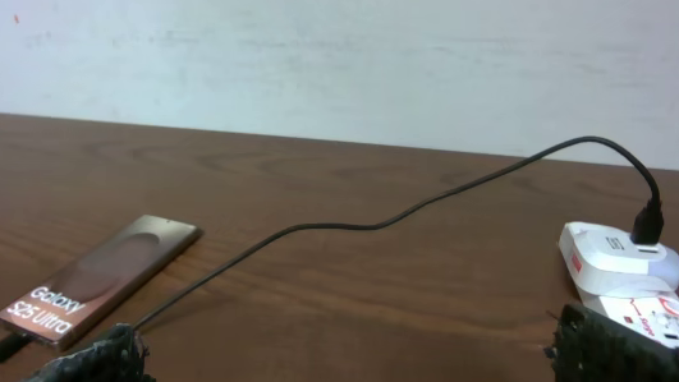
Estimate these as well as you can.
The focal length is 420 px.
| range to pixel column 177, row 248 (m) | 0.388 |
| pixel column 229, row 36 range from camera (m) | 0.586 |
| pixel column 426, row 291 z distance from camera (m) | 0.354 |
| pixel column 638, row 208 distance from lens (m) | 0.474 |
| estimated depth of pixel column 496, row 87 (m) | 0.538 |
| pixel column 556, row 84 z-depth (m) | 0.521 |
| depth reading for pixel column 109, row 206 (m) | 0.469 |
